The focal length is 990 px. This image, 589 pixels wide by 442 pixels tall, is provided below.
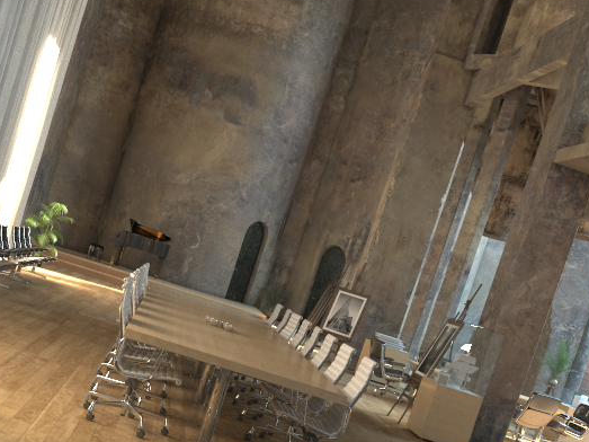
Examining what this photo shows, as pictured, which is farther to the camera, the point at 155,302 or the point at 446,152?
the point at 446,152

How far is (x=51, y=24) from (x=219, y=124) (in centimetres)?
813

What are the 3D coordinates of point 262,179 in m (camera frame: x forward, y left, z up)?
(26.87, 0.86, 1.08)

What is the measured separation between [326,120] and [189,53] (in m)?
4.43

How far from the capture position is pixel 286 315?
12770mm

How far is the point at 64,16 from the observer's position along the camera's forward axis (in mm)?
19968

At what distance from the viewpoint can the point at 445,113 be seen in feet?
67.0

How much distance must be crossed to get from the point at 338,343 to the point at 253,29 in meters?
11.1

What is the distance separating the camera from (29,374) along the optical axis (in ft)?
26.2

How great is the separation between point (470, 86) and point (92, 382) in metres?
13.9

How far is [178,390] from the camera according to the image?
32.1 feet

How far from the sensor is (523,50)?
17.6m

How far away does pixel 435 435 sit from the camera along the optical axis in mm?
12239

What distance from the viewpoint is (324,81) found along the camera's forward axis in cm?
2805

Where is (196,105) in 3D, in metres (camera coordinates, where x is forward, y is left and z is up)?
(26.44, 2.60, 3.02)

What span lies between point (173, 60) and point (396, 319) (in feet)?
34.9

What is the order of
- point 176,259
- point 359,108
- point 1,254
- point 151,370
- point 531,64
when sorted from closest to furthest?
point 151,370, point 1,254, point 531,64, point 176,259, point 359,108

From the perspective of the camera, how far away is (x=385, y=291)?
2021 cm

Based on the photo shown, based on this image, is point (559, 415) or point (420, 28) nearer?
point (559, 415)

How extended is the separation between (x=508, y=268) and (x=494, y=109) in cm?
866

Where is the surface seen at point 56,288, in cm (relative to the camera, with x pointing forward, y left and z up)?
(1716, 419, -116)

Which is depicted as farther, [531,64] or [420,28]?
[420,28]

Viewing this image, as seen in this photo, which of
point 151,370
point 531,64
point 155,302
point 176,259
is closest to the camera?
point 151,370
